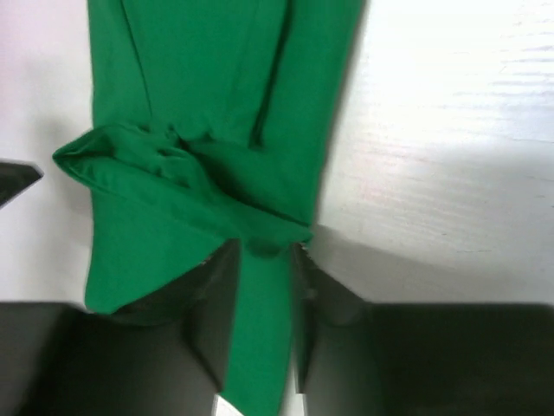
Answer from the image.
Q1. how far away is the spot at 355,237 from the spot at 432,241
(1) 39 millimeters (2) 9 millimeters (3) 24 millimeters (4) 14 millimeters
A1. (1) 39 millimeters

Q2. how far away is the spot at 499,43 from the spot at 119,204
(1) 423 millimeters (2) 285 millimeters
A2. (2) 285 millimeters

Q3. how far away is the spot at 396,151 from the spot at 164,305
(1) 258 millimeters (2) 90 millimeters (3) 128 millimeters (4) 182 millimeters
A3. (3) 128 millimeters

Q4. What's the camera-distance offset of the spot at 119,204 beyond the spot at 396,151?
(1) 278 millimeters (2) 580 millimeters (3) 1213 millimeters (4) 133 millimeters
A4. (4) 133 millimeters

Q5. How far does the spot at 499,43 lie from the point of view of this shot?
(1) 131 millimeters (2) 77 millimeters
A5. (1) 131 millimeters

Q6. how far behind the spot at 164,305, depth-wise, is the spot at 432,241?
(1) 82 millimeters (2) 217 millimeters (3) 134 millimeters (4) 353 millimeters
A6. (1) 82 millimeters

